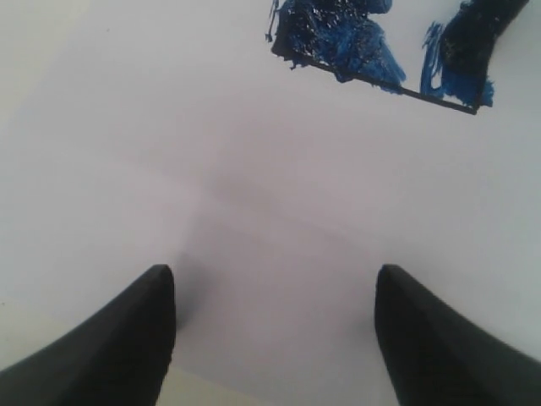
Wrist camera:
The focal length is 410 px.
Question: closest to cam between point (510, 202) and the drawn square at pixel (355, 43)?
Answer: Point (510, 202).

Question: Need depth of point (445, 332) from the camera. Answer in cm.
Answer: 8 cm.

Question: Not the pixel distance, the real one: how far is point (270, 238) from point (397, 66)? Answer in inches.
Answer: 3 in.

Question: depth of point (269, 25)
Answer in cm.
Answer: 17 cm.

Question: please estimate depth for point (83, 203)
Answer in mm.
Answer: 138 mm.

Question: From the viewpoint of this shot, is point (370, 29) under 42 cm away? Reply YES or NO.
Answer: YES.

